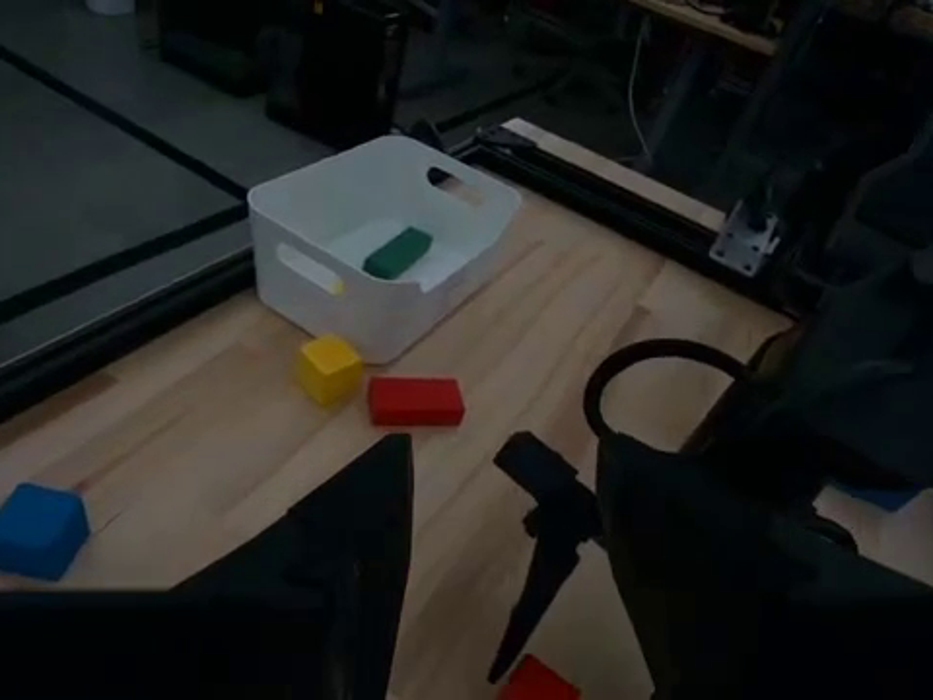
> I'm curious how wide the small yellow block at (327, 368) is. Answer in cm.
Approximately 4.2 centimetres.
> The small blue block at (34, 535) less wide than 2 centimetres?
No.
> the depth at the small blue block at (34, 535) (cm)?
Approximately 27.6 centimetres.
